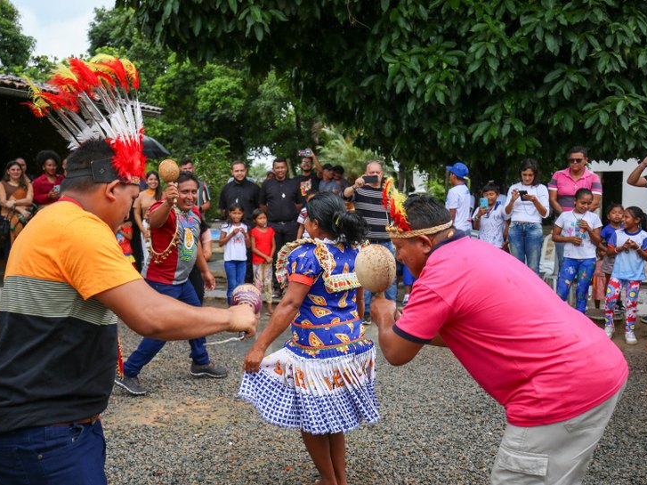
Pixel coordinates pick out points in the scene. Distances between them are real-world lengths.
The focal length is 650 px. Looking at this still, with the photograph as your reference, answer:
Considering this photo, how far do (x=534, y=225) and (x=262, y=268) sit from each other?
12.3ft

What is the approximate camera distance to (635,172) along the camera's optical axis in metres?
7.73

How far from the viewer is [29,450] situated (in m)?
2.20

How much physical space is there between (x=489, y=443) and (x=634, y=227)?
4307 mm

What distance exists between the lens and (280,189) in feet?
32.6

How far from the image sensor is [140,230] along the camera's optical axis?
985 centimetres

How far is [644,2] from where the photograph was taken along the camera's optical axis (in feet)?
25.5

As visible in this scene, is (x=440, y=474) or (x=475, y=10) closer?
(x=440, y=474)

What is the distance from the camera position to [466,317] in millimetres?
2593

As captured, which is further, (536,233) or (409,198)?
(536,233)

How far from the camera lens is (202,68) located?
888 centimetres

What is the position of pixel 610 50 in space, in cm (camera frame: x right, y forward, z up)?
(332, 760, 222)

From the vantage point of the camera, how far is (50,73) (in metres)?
2.74

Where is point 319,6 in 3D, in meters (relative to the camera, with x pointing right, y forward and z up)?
(-0.05, 8.26, 2.98)

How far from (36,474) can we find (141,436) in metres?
2.58

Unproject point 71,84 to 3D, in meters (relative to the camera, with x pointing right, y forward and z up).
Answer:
(-1.02, 2.63, 0.64)

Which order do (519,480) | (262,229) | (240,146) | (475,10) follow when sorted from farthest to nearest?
(240,146), (262,229), (475,10), (519,480)

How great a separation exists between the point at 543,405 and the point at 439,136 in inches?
239

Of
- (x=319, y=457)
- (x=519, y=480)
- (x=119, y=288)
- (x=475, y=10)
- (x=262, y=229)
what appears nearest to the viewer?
(x=119, y=288)

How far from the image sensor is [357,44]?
342 inches

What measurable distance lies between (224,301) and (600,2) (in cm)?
643

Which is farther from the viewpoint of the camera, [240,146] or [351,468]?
[240,146]

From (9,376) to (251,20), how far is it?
6155 mm
